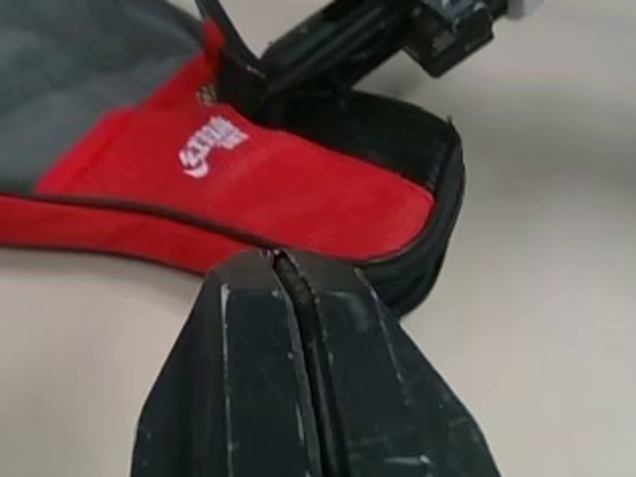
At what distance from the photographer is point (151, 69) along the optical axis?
311 millimetres

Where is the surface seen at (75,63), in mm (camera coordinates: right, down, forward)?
(-97, -70, 309)

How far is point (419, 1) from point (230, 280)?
212 mm

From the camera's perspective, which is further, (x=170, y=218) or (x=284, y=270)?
(x=170, y=218)

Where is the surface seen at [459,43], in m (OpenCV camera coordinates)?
(0.047, -0.066, 0.276)

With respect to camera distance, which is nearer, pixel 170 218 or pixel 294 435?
pixel 294 435

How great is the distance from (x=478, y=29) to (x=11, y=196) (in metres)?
0.163

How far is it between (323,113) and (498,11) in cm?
7.0

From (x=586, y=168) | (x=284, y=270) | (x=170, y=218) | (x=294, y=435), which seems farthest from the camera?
(x=586, y=168)

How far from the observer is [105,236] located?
0.243 metres

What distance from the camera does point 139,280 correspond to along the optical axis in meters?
0.242

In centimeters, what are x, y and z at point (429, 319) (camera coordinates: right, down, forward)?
(3.2, 2.4, 24.4)

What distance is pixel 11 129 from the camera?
0.890 ft

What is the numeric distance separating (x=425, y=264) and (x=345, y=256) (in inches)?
0.98

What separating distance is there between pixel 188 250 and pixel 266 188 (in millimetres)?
36

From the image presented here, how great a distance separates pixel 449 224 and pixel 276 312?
194 mm

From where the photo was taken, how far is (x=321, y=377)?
68mm

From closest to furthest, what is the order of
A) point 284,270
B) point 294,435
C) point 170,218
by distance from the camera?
point 294,435 < point 284,270 < point 170,218

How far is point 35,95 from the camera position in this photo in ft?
0.950

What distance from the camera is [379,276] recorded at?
0.791 ft

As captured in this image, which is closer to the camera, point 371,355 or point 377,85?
point 371,355

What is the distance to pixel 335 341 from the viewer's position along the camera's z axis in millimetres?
72

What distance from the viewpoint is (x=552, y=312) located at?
0.831 ft
